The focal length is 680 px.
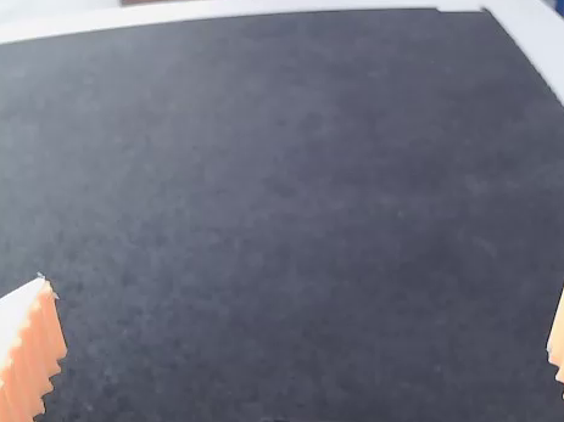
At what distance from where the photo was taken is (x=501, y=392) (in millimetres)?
326

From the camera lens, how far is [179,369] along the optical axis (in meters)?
0.364

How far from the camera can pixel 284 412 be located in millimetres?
333

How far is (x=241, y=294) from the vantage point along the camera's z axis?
417mm

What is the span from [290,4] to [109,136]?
1.560 ft

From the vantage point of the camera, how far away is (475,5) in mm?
940

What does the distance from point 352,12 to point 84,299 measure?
0.648 metres

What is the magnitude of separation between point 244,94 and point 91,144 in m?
0.170

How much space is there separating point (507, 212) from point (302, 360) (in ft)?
0.667

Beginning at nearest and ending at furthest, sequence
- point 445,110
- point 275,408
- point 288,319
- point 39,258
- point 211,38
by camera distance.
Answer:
point 275,408 → point 288,319 → point 39,258 → point 445,110 → point 211,38

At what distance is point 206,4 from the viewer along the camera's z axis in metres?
1.039

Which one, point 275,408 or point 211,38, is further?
point 211,38

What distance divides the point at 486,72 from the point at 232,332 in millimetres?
461

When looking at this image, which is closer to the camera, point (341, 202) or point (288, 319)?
point (288, 319)

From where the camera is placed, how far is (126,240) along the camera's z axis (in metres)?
0.478

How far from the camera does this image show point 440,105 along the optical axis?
2.081 ft

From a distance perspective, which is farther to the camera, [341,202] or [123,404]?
[341,202]

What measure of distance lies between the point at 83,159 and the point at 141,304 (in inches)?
9.03

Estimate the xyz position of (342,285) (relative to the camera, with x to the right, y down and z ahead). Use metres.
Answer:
(0.038, 0.046, 0.417)

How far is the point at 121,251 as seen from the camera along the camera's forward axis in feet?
1.529

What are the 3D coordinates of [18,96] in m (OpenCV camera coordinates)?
(-0.325, -0.139, 0.758)

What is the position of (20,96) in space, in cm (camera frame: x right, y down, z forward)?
(-32.3, -13.9, 75.7)

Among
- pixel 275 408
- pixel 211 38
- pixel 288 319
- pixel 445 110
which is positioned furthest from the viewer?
pixel 211 38
